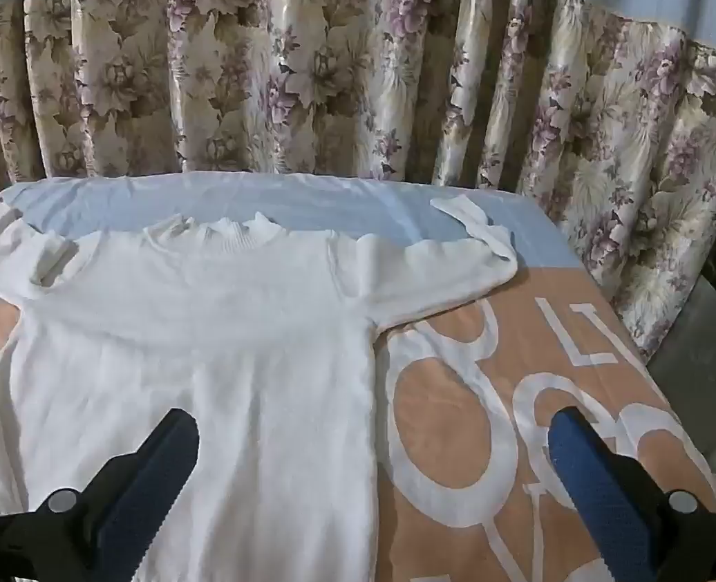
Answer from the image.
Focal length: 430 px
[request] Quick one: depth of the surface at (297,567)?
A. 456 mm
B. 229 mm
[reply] B
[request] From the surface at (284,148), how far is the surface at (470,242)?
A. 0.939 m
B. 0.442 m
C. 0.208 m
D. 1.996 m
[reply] B
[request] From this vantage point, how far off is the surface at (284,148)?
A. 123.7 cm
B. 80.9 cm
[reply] B
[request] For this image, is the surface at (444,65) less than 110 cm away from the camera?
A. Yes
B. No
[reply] A
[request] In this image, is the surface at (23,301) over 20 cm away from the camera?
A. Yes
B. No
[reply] A
